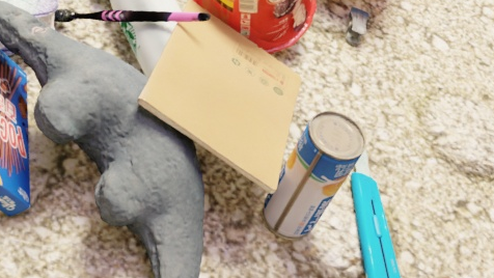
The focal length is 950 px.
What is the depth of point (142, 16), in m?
0.964
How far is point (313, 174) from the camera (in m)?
0.841
